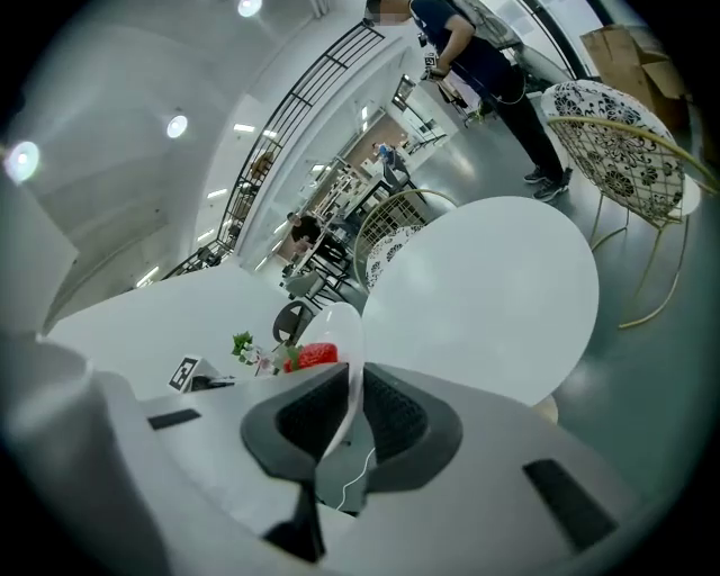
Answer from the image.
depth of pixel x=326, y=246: 3120 millimetres.
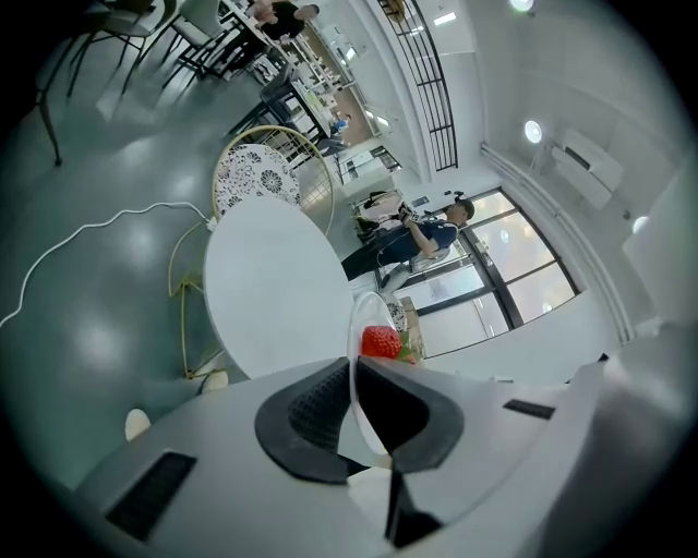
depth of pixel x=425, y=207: 4168 millimetres.
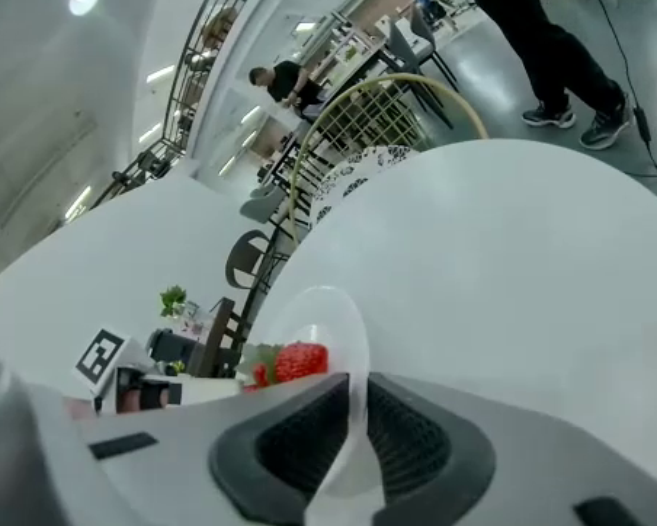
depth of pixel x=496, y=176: 120 millimetres.
